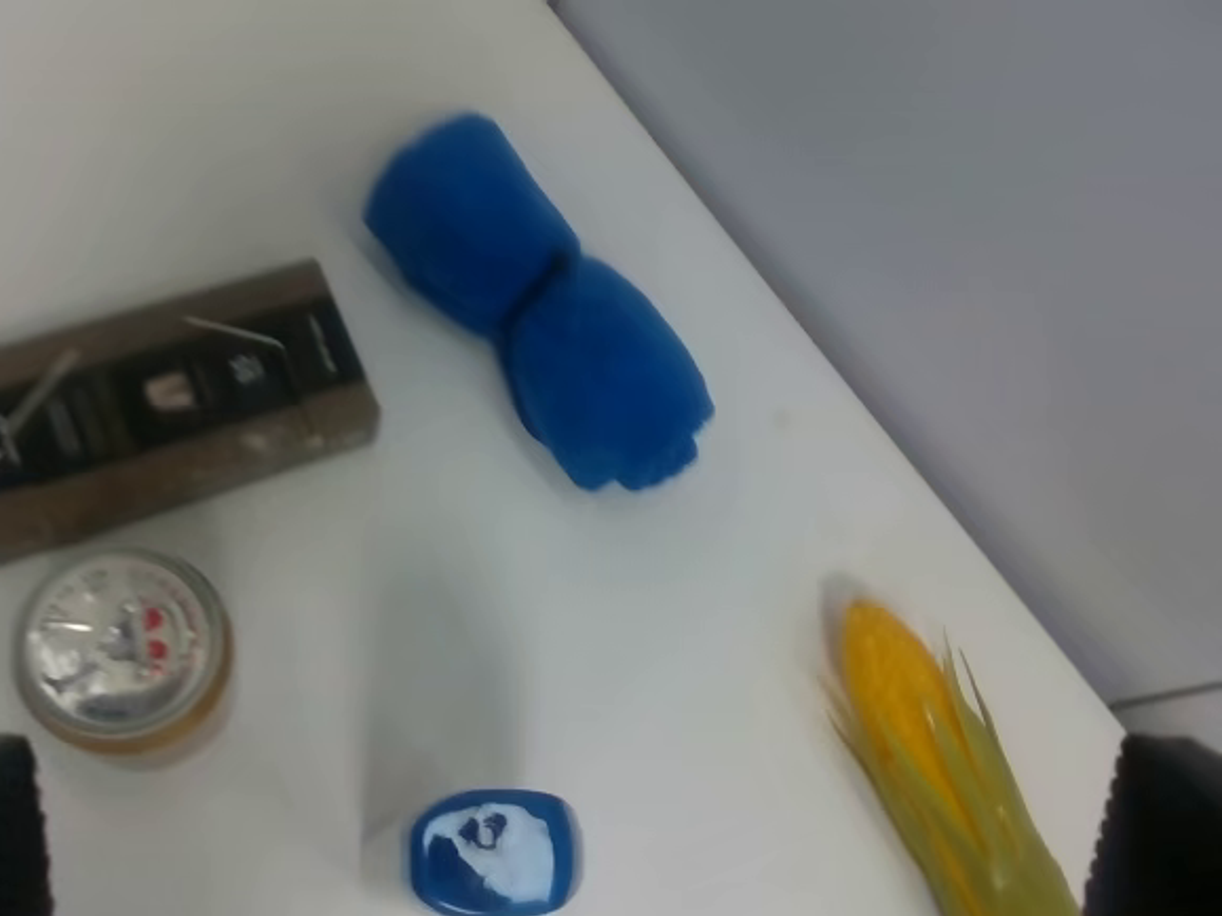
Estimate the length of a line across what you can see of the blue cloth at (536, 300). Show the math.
Real span: about 16.3 cm
Opposite edges: (410, 145), (675, 471)
Apparent span = sqrt((675 - 410)^2 + (471 - 145)^2) = 420 px
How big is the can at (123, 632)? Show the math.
Real span: about 6.2 cm
Opposite edges: (123, 549), (123, 752)
Apparent span = 752 - 549 = 203 px
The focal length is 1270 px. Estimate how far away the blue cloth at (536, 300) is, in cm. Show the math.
Depth = focal length * real span / apparent span = 1270 * 16.3 / 420 = 49.3 cm
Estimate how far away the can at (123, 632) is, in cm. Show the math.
Depth = focal length * real span / apparent span = 1270 * 6.2 / 203 = 38.8 cm
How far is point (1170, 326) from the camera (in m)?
0.411
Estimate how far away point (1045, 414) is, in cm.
48.2
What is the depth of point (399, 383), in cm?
52.5
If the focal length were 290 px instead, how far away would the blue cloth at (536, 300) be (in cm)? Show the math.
Depth = focal length * real span / apparent span = 290 * 16.3 / 420 = 11.3 cm
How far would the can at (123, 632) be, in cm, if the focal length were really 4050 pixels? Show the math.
Depth = focal length * real span / apparent span = 4050 * 6.2 / 203 = 123.7 cm
